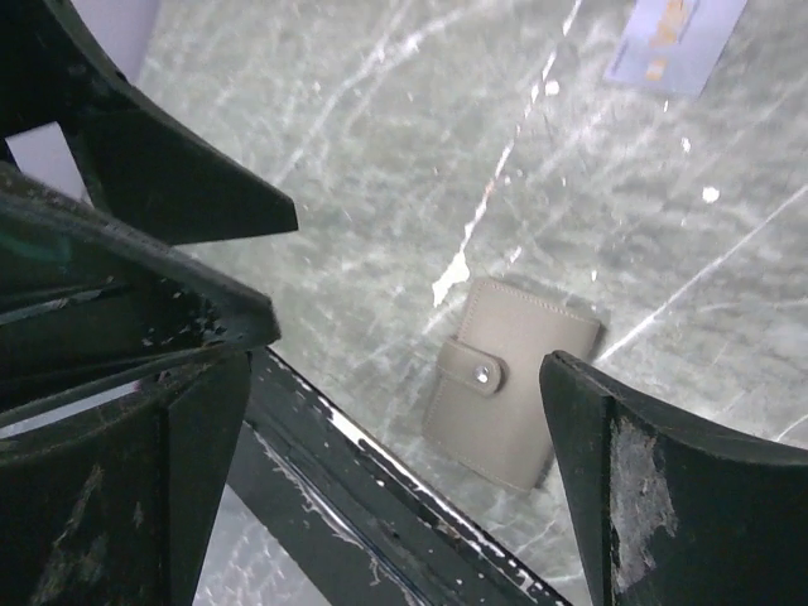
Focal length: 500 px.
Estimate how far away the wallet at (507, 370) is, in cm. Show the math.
True size ≈ 10.3 cm
Opposite edges: (469, 467), (537, 297)
Size in pixels = √((537 − 469)² + (467 − 297)²) = 183 px
Depth = focal length × true size ÷ size in pixels = 500 × 10.3 ÷ 183 = 28.1 cm
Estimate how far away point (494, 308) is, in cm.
28.7
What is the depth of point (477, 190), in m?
0.32
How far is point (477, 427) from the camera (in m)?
0.28
